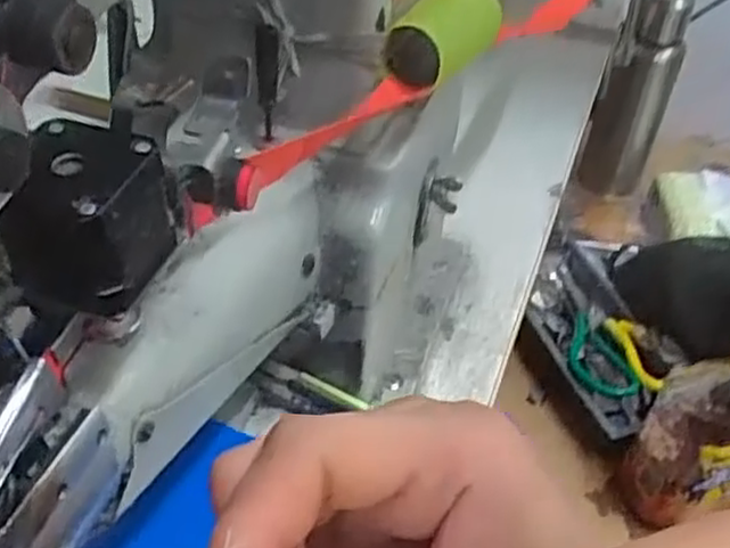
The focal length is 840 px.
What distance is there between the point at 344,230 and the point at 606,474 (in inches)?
18.98

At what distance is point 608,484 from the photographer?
0.791 meters

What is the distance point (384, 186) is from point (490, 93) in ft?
1.130

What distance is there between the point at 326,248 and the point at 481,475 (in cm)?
25.5

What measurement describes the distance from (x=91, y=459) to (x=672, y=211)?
89.0 cm

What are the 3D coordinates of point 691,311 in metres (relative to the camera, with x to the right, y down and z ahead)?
(0.341, 0.040, 0.894)

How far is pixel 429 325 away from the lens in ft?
1.888

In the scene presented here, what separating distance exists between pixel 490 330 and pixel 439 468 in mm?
410

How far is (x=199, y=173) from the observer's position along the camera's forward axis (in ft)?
0.901

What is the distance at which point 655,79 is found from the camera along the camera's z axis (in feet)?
3.398

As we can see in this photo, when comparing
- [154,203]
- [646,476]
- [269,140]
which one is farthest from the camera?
[646,476]

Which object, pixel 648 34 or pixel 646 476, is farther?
pixel 648 34

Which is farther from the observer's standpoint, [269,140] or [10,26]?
[269,140]

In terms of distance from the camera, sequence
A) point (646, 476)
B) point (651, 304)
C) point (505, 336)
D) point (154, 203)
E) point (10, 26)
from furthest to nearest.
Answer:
point (651, 304) → point (646, 476) → point (505, 336) → point (154, 203) → point (10, 26)

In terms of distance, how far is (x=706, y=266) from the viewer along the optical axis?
0.917 meters

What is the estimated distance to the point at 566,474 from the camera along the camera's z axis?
81.8 cm

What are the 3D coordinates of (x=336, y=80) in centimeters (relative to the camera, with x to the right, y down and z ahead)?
(-1.4, -9.5, 41.9)

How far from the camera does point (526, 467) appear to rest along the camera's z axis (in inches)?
7.60

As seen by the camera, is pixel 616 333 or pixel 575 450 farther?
pixel 616 333

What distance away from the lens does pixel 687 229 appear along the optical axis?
1.022 m

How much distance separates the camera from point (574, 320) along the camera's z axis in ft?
3.014

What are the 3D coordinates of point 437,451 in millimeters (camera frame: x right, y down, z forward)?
(16, 40, 189)

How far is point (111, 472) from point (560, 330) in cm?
68.0
